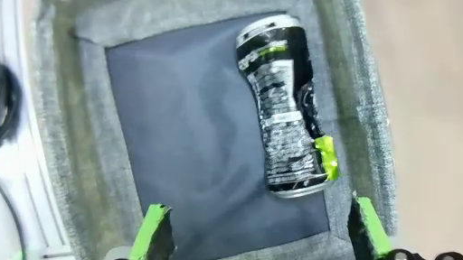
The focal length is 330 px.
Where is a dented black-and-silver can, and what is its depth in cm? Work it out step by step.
Location: (284, 105)
Endpoints: (265, 18), (307, 194)
Span in pixels = √((307 - 265)² + (194 - 18)²) = 181 px
Actual span ≈ 12.9 cm
Distance from the camera = focal length × actual span / span in pixels = 330 × 12.9 / 181 = 23.5 cm
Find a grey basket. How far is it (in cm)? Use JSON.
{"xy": [359, 61], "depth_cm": 21.7}
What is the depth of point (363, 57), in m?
0.209
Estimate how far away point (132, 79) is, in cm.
26.6
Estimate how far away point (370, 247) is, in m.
0.110
